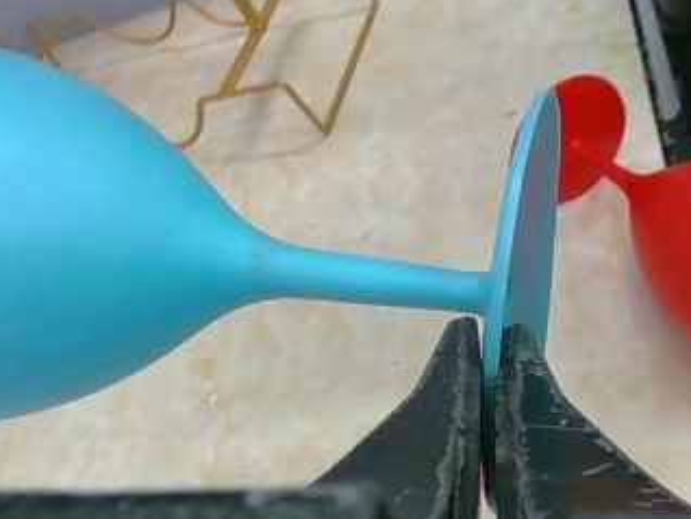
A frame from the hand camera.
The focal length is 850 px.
estimated depth of the point at x=98, y=355 (mm): 161
estimated depth of the point at x=22, y=452 (mm): 530
estimated depth of the point at x=674, y=300 (mm): 337
estimated depth of the point at x=555, y=342 (mm): 405
estimated depth of the point at x=18, y=402 (mm): 165
estimated depth of the point at x=261, y=378 (mm): 479
Euclidean distance the point at x=18, y=402 to the point at x=555, y=342 (mm): 289
